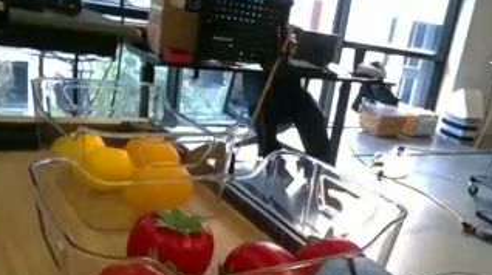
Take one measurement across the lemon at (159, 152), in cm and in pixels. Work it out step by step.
Real size ≈ 5.6 cm
Edges: (129, 152), (177, 152)
Size in pixels = 177 - 129 = 48 px
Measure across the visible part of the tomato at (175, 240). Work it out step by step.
Real size ≈ 6.5 cm
Edges: (134, 225), (212, 254)
Size in pixels = √((212 - 134)² + (254 - 225)²) = 83 px
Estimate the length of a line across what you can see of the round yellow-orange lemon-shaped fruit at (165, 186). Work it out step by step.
Real size ≈ 7.2 cm
Edges: (122, 192), (191, 184)
Size in pixels = √((191 - 122)² + (192 - 184)²) = 69 px
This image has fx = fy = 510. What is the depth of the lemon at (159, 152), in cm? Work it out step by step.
Distance = focal length × real size / size in pixels = 510 × 5.6 / 48 = 59.5 cm
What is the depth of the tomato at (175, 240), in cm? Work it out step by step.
Distance = focal length × real size / size in pixels = 510 × 6.5 / 83 = 39.9 cm
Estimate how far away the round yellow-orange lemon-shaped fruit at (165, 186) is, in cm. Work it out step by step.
Distance = focal length × real size / size in pixels = 510 × 7.2 / 69 = 53.2 cm
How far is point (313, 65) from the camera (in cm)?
301.4
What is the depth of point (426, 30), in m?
5.51
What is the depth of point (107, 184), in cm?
51.4
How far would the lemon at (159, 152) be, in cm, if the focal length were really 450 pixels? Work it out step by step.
Distance = focal length × real size / size in pixels = 450 × 5.6 / 48 = 52.5 cm
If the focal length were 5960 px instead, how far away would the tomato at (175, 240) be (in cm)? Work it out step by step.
Distance = focal length × real size / size in pixels = 5960 × 6.5 / 83 = 466.7 cm
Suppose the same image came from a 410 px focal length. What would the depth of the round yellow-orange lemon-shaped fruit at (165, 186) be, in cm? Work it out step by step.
Distance = focal length × real size / size in pixels = 410 × 7.2 / 69 = 42.8 cm
